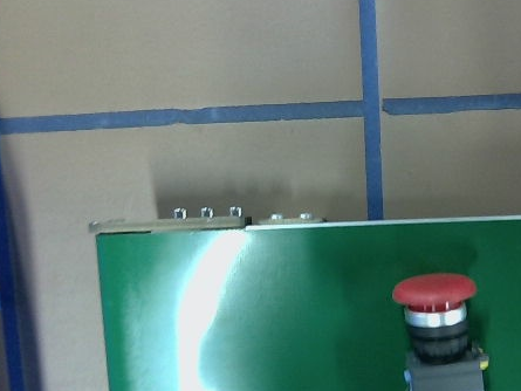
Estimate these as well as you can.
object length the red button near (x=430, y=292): 4.0 centimeters
